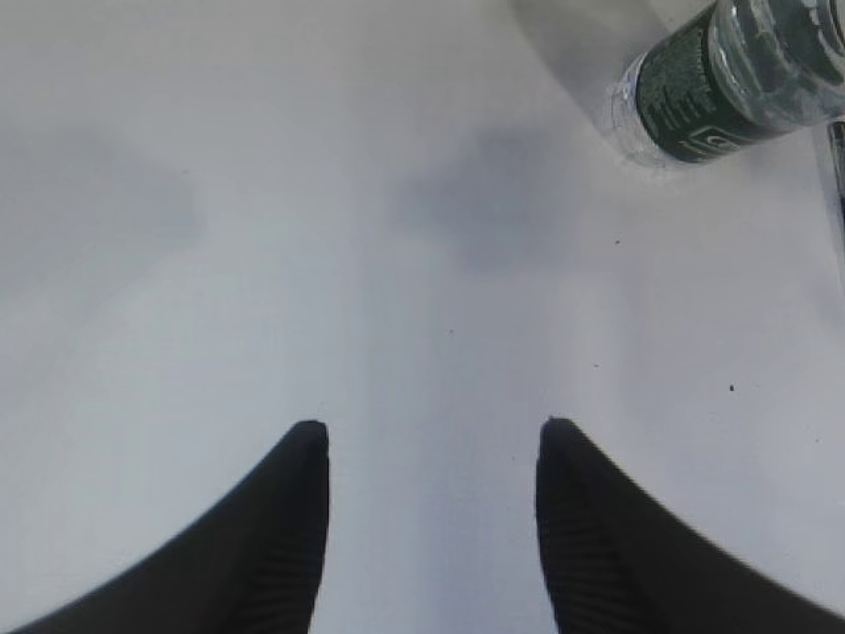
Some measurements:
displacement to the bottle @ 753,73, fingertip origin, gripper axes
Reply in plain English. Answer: Looks like 111 mm right, 63 mm up and 139 mm forward.
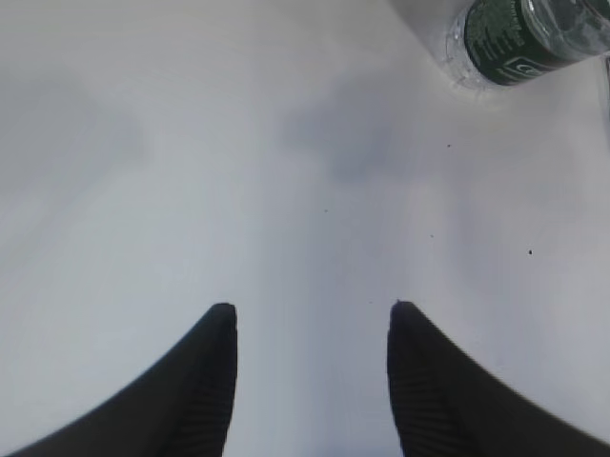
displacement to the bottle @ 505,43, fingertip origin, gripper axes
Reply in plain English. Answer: Looks like 103 mm right, 67 mm up and 166 mm forward.
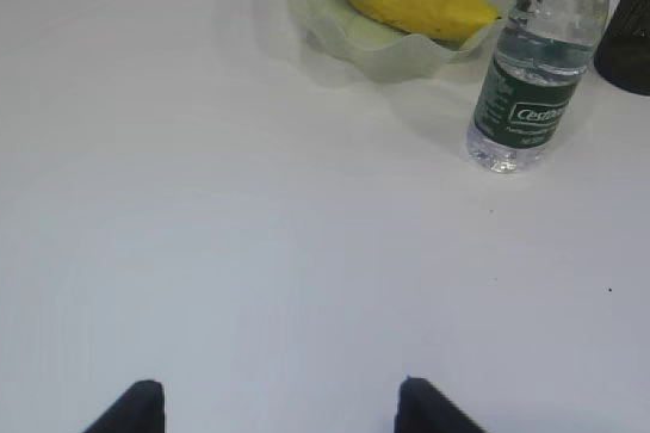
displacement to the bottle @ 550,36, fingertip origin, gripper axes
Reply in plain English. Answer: Looks like 170 mm right, 74 mm up and 293 mm forward.
